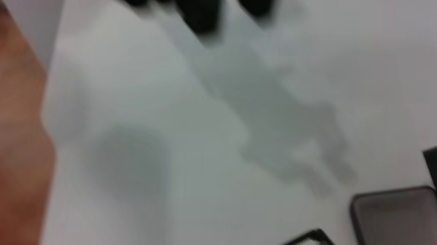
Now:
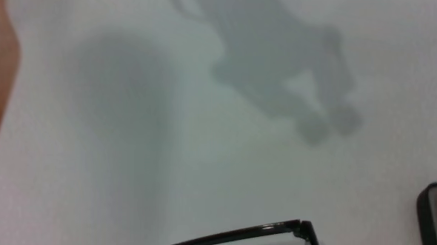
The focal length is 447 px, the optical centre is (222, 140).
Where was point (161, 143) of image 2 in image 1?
[164, 191]
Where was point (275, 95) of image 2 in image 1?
[240, 145]
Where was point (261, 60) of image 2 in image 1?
[227, 122]
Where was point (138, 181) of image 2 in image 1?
[152, 219]
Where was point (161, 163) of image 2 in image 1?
[166, 205]
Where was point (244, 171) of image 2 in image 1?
[225, 201]
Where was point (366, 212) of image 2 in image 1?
[312, 217]
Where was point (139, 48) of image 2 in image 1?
[141, 127]
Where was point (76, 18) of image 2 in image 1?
[95, 113]
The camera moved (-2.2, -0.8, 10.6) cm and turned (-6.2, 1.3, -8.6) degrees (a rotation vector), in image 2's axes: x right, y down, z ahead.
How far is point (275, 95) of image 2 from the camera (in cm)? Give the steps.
Same point in image 1: (240, 145)
Lens distortion: small
With the camera's turn undone = (240, 145) rotated by (6.2, -1.3, 8.6) degrees = (233, 99)
Parallax in x = 233 - 275 = -42 px
Pixels from centre = 233 - 222 = 11 px
Depth = (focal length * move right - pixels from centre * move ahead) / parallax = (447 * (-2.2) - 11 * 10.6) / (-42) = (-983.4 - 116.6) / (-42) = -1100 / (-42) = 26.2 cm
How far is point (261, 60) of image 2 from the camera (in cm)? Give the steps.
Same point in image 1: (227, 122)
Lens distortion: small
With the camera's turn undone = (227, 122) rotated by (6.2, -1.3, 8.6) degrees = (223, 74)
Parallax in x = 223 - 261 = -38 px
Pixels from centre = 223 - 222 = 1 px
Depth = (focal length * move right - pixels from centre * move ahead) / parallax = (447 * (-2.2) - 1 * 10.6) / (-38) = (-983.4 - 10.6) / (-38) = -994 / (-38) = 26.2 cm
